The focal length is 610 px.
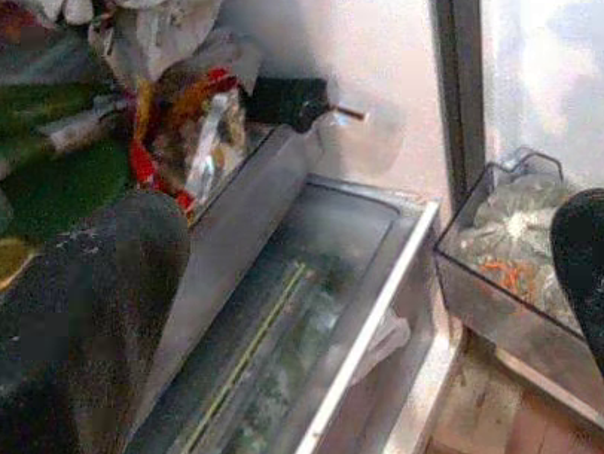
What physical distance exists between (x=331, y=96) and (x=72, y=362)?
1.584 ft

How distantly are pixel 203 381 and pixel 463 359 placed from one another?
453mm

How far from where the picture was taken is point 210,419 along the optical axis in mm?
514

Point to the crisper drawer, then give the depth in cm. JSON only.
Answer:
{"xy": [302, 329], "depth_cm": 56.4}

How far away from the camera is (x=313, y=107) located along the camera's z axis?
0.497 m

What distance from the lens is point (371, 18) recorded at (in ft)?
1.446

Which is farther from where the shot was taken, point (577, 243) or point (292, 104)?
point (292, 104)

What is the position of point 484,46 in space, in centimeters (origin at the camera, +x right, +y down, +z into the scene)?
(12.4, -12.2, 40.2)

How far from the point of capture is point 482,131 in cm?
46.5

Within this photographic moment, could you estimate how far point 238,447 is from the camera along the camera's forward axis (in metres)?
0.503

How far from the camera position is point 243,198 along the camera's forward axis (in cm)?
52.9

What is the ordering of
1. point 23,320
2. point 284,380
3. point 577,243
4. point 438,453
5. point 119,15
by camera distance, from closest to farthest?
point 23,320 → point 577,243 → point 119,15 → point 284,380 → point 438,453

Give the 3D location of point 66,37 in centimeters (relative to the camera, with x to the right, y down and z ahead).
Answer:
(-17.7, -14.2, 46.0)

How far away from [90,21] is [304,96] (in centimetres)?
17.1

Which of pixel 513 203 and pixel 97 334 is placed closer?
pixel 97 334

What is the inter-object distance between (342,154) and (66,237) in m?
0.520

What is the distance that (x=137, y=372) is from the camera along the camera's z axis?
0.274ft

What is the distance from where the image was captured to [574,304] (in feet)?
0.311
